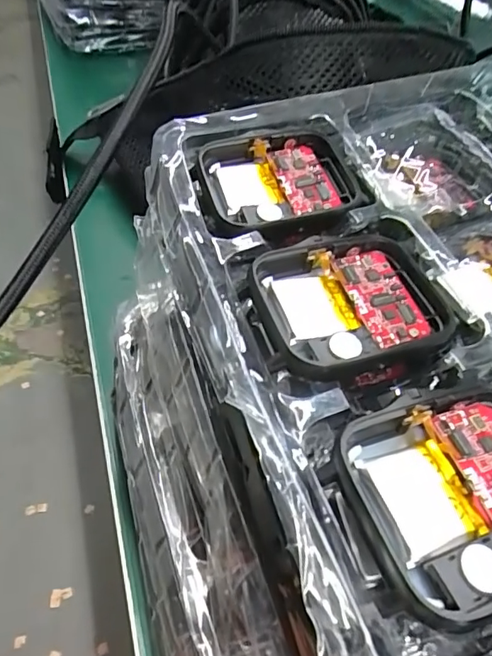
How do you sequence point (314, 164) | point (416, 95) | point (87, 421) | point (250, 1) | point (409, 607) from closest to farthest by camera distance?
1. point (409, 607)
2. point (314, 164)
3. point (416, 95)
4. point (250, 1)
5. point (87, 421)

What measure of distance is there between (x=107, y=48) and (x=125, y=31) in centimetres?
2.3

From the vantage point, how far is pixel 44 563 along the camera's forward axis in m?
0.860

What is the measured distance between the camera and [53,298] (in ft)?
3.975

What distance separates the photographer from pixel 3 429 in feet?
3.243

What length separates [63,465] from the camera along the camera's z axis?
959 mm

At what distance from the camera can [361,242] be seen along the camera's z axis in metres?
0.132

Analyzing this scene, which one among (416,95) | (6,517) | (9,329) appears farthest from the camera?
(9,329)

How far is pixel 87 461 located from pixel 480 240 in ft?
3.056

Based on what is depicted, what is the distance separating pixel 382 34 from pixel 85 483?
879mm

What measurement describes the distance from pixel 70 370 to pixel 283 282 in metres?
1.048

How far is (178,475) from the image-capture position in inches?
5.65

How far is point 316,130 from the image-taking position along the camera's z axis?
0.537 feet

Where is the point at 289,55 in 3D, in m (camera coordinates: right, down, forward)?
(0.023, -0.147, 0.269)

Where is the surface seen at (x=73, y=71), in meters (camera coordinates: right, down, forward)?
(-0.180, -0.268, 0.524)

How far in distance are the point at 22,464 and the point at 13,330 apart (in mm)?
335

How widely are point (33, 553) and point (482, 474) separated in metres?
0.947

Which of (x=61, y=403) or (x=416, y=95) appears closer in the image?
(x=416, y=95)

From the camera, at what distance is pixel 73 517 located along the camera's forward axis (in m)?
0.899

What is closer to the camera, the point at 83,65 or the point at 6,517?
the point at 83,65

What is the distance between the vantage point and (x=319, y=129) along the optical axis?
0.164m

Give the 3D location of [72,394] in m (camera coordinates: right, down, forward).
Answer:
(-0.362, 0.138, 1.044)

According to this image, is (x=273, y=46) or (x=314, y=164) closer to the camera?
(x=314, y=164)
